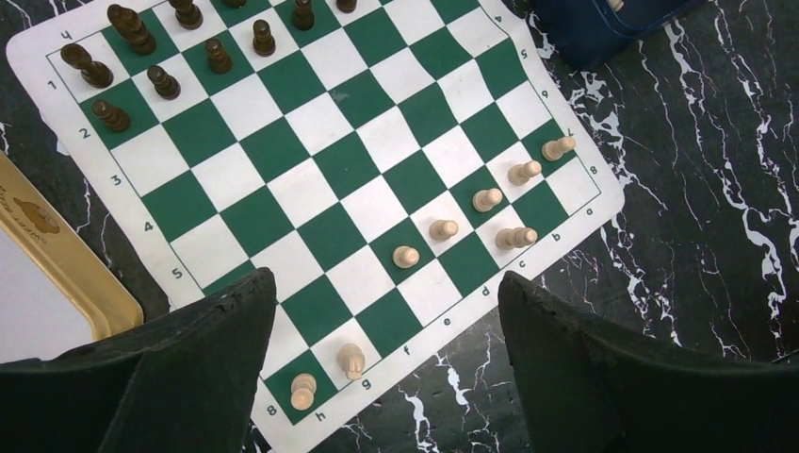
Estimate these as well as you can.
(1) How far ahead along the tool axis is the board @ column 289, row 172 from the TCP in centimeters? Roughly is fine.
Solution: about 13 centimetres
(2) So is the board left of the fingers, or right of them?
Solution: left
(3) Current distance from fingertips to the rook @ column 95, row 73 in centimeters? Roughly is fine.
Solution: about 25 centimetres
(4) The tan pawn @ column 303, row 384 is on the left or the right of the end effector?
Solution: left
(5) How far forward until the jaws are level with the tan pawn @ column 303, row 384 in centimeters? Roughly is fine.
Solution: about 1 centimetre
